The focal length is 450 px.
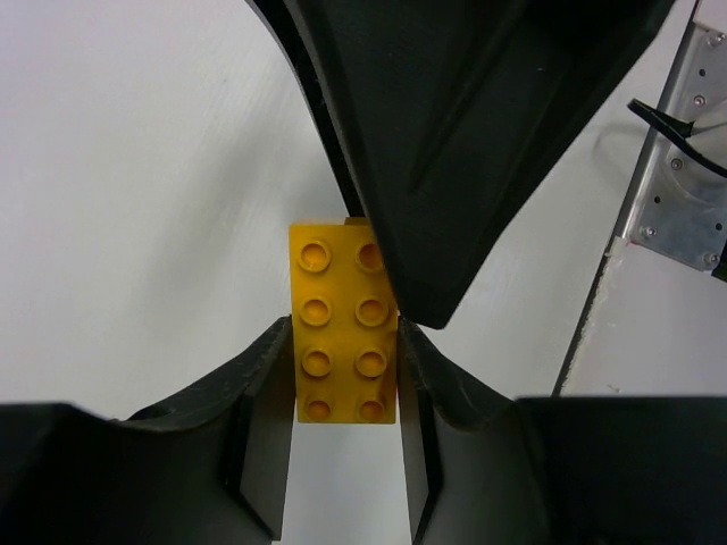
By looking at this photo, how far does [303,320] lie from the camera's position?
124 millimetres

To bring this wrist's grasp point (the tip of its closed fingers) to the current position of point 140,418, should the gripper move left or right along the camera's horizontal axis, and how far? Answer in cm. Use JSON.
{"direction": "left", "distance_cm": 3.0}

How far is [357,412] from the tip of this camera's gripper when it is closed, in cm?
2.9

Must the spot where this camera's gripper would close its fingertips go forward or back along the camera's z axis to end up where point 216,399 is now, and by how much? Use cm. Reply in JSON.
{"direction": "back", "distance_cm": 6.8}

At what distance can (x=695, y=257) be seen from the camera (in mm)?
375

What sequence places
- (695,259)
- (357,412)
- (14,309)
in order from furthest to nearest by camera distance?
(695,259) > (14,309) > (357,412)

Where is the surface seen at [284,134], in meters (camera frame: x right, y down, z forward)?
(-0.066, -0.111, 0.355)

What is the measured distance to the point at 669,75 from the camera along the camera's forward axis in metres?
0.388

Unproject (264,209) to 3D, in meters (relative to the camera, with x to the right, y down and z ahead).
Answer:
(-0.082, -0.050, 0.351)

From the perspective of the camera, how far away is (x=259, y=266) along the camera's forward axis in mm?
349

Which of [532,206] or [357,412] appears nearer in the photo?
[357,412]

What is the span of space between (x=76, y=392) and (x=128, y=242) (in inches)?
4.71

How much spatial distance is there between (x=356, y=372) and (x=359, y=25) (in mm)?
90

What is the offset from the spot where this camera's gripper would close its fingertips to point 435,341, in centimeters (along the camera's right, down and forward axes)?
(6.2, 3.7, 21.1)

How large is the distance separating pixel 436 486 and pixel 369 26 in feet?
0.253

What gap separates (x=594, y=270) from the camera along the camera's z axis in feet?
1.231

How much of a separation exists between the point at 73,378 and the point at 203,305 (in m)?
0.110

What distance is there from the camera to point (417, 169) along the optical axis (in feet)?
0.303

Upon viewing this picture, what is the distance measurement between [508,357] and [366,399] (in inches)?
10.39

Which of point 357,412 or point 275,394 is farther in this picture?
point 357,412

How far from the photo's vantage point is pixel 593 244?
1.233 ft

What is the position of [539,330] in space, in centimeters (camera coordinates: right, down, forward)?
(14.2, 4.8, 36.8)

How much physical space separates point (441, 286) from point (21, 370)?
14.32 inches

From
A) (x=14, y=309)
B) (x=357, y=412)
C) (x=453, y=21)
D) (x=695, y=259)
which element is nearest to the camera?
(x=453, y=21)

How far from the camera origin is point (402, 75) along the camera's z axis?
0.277 ft

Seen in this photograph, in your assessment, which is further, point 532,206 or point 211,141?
point 532,206

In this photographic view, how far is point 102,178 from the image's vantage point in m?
0.340
